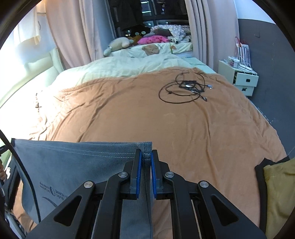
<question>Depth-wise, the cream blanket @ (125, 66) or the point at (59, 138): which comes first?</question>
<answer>the point at (59, 138)</answer>
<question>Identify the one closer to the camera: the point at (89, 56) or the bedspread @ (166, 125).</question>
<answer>the bedspread @ (166, 125)</answer>
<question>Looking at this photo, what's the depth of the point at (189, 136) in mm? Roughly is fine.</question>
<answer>378 mm</answer>
